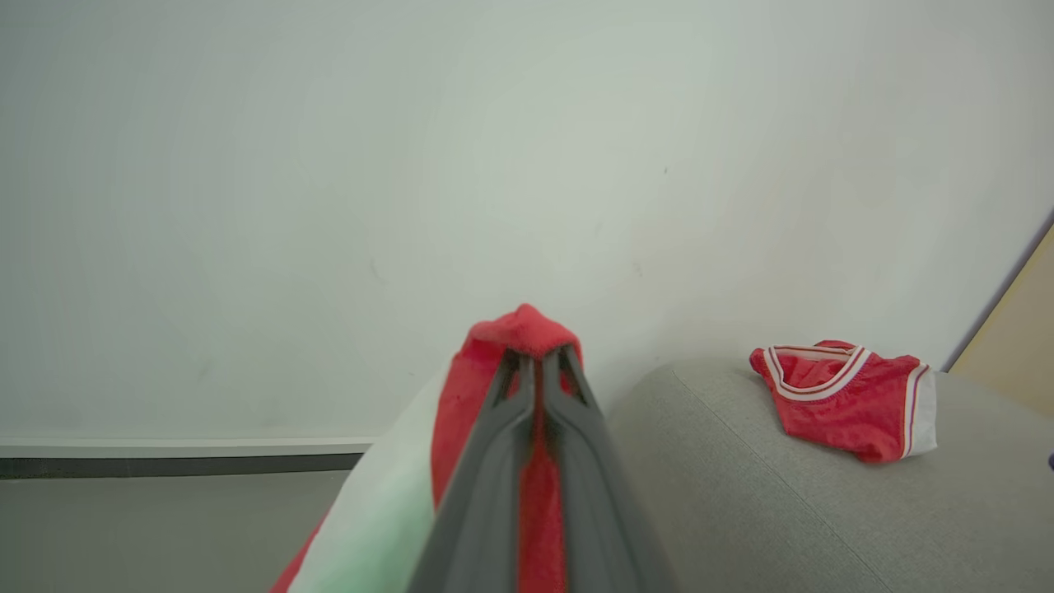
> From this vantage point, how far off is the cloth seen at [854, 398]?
48.1 cm.
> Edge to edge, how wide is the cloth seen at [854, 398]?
12.9 cm.
